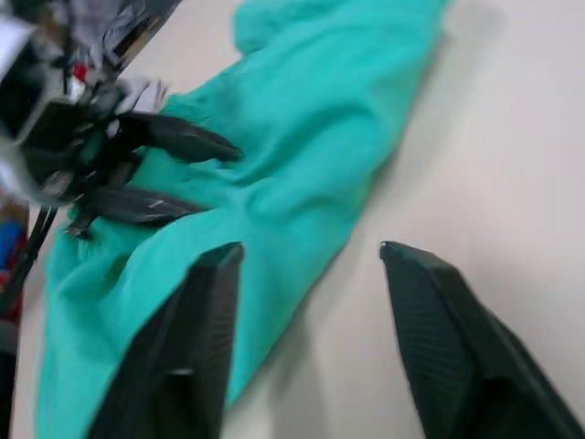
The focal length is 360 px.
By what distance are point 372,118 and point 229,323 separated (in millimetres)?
92

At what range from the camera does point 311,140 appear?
15.7cm

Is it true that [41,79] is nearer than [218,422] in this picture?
No

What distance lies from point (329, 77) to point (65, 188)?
0.147m

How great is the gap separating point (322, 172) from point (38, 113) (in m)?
0.140

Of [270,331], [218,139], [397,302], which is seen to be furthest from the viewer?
[218,139]

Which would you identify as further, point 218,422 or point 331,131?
point 331,131

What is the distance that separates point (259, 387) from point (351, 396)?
0.134ft

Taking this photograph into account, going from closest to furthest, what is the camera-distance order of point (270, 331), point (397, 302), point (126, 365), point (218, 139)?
point (126, 365) < point (397, 302) < point (270, 331) < point (218, 139)

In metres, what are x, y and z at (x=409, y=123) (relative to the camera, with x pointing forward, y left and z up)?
(0.163, -0.053, 0.043)

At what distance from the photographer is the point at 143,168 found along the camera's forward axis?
215 mm

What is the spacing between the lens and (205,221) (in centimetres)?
14.3

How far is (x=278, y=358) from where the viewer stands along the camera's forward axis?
140 mm

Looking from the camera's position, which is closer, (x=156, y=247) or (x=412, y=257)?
(x=412, y=257)

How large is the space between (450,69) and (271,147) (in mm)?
91

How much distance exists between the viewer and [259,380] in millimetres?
143

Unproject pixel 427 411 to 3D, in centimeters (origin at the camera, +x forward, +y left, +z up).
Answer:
(7.2, -2.7, -3.9)

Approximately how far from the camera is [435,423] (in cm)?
6.9

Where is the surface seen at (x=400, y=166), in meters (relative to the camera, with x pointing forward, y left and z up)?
(0.154, -0.046, 0.021)

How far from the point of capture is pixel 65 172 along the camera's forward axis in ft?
0.611

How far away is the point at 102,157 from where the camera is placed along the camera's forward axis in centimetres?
20.3

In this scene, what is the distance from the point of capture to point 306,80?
165mm

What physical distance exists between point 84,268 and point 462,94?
205 mm
